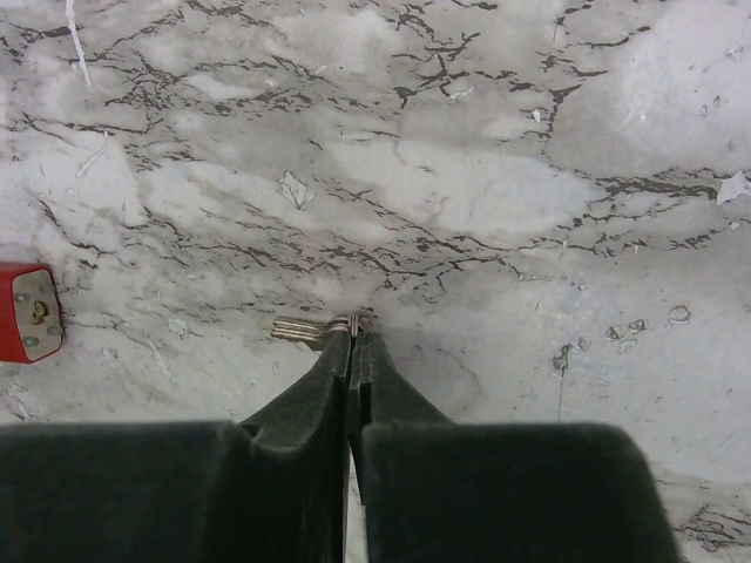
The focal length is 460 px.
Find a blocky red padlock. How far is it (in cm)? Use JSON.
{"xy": [29, 305], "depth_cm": 15.7}
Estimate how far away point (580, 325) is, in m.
0.142
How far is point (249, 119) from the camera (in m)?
0.137
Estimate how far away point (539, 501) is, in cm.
3.1
